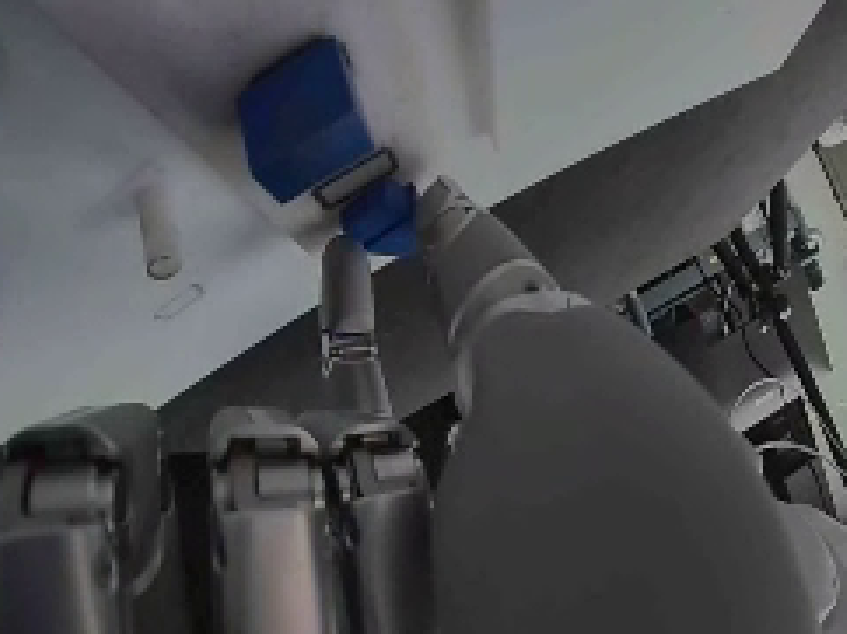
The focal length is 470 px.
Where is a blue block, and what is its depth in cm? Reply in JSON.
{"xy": [306, 120], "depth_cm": 7.6}
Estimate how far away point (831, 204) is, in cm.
239.5
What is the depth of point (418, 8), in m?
0.09
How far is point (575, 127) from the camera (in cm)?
16.2
